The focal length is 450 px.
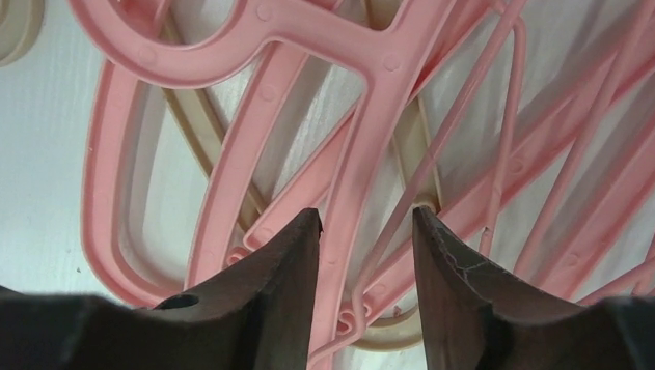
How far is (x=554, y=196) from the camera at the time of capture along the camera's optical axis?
0.589ft

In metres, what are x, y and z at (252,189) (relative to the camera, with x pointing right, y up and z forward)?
(-0.033, -0.002, 0.206)

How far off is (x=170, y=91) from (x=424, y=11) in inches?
4.43

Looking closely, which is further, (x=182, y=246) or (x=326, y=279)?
(x=182, y=246)

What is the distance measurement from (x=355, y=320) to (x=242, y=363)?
0.519 ft

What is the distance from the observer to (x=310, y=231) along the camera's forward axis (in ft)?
0.429

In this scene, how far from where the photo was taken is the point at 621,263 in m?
0.184

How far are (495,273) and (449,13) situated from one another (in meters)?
0.101

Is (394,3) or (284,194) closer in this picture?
(394,3)

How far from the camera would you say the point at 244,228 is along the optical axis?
8.33 inches

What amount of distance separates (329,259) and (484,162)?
7.8 cm

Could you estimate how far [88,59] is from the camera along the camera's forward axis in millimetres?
208

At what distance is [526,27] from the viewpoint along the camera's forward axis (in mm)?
158

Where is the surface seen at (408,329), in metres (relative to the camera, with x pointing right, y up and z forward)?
(0.040, -0.070, 0.219)

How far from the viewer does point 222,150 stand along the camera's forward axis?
7.35 inches

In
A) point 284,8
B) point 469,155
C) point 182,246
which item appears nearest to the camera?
point 284,8

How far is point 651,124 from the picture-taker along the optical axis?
0.160 meters

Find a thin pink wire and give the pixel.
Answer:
[584, 134]
